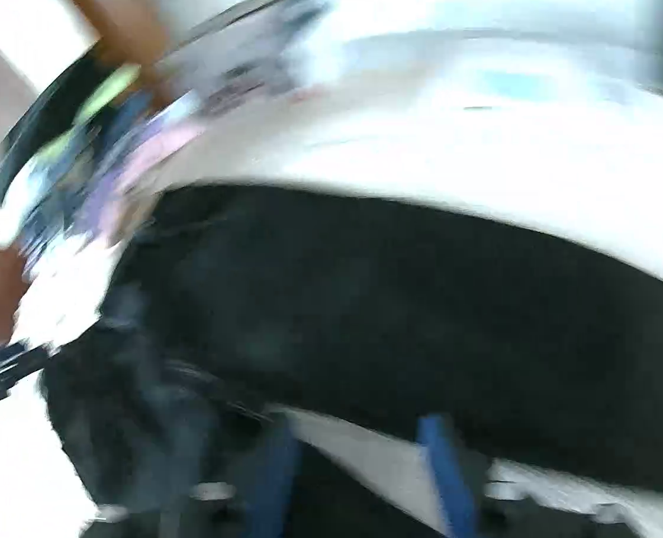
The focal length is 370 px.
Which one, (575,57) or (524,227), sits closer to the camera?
(524,227)

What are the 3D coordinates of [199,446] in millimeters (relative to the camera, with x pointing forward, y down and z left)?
(166, 90, 71)

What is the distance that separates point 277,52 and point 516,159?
0.979 feet

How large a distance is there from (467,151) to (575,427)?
197 mm

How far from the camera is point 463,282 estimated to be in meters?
0.186

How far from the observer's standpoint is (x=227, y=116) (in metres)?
0.407

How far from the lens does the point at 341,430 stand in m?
0.167

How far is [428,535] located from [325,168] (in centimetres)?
25.4

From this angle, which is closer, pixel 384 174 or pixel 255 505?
pixel 255 505

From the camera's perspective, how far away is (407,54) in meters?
0.358

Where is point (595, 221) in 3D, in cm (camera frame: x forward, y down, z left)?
(18.1, -3.6, -16.1)

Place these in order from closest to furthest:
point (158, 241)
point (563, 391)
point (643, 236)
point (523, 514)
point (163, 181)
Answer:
point (523, 514)
point (563, 391)
point (643, 236)
point (158, 241)
point (163, 181)

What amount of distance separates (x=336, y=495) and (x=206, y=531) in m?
0.110

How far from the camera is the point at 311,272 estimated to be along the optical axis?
0.220 metres

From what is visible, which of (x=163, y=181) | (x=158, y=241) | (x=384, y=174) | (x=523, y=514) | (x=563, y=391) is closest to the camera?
(x=523, y=514)

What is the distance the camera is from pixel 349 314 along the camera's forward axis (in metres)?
0.193

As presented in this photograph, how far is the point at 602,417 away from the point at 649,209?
14.8cm

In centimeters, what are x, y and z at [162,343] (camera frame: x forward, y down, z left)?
(21.9, 4.6, 11.2)

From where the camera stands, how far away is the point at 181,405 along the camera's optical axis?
18.4 cm

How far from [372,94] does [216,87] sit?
0.760 ft

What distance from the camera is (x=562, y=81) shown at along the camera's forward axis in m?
0.249

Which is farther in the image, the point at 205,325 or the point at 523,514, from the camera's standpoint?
the point at 205,325

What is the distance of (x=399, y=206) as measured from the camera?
23.1 centimetres
